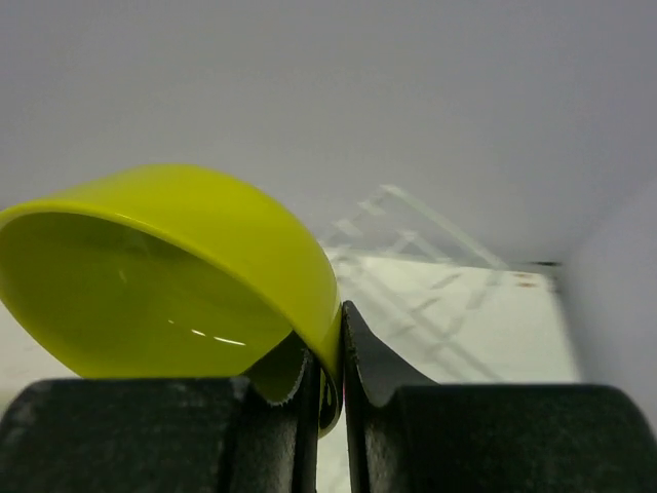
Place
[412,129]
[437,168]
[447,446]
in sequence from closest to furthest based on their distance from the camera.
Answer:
[447,446], [412,129], [437,168]

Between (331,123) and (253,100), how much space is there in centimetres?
9.9

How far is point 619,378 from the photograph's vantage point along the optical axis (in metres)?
0.605

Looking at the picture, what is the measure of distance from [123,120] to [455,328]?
1.814ft

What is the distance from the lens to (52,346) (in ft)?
0.460

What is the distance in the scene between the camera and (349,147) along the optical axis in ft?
1.784

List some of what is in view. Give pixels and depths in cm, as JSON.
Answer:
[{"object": "yellow bowl", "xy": [165, 278], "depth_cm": 16.3}, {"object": "rack", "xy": [411, 248], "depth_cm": 70.8}]

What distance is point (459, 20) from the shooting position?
15.95 inches

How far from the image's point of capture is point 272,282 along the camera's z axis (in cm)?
9.3

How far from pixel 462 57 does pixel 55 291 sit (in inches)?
17.45

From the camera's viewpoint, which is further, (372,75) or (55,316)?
(372,75)

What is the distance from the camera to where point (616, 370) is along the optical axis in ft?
2.013

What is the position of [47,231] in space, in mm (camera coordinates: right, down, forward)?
(-88, -7, 122)

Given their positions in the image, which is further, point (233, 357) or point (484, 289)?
point (484, 289)

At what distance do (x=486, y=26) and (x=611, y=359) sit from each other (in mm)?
532

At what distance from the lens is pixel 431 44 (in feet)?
1.397

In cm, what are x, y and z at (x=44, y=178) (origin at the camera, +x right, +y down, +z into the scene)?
(-43.2, -11.0, 58.9)

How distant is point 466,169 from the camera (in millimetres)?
580
